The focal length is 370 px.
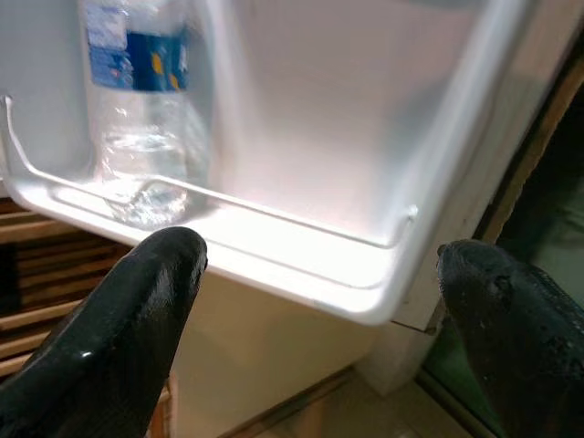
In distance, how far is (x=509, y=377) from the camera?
73 millimetres

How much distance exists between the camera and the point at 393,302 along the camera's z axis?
0.211 meters

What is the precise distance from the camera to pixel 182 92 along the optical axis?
0.232 meters

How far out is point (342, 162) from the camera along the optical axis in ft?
0.802

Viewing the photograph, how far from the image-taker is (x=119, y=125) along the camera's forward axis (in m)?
0.232

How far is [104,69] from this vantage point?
210 millimetres

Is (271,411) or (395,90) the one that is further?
(271,411)

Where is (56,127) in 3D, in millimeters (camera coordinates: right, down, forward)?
(-177, -65, 275)

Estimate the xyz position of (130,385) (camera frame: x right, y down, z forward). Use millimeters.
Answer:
(-27, 29, 61)

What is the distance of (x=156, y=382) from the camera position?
71mm

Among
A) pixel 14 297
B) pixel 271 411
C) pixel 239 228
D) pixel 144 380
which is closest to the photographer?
pixel 144 380

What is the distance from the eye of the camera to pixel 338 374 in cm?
95.5

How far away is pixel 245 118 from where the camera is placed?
0.838 feet

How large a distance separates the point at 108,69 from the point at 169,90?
34 millimetres

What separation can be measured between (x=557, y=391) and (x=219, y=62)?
0.244 m

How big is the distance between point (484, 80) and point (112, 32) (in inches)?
7.36

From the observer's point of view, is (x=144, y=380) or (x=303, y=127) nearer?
(x=144, y=380)

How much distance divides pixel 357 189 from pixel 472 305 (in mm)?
169

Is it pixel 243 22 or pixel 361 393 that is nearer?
pixel 243 22

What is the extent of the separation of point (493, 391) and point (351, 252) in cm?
17.5

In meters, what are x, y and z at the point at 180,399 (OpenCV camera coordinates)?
(-0.186, 0.305, 0.608)

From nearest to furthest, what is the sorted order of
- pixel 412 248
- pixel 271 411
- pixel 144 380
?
pixel 144 380, pixel 412 248, pixel 271 411

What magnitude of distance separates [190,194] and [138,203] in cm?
3.6
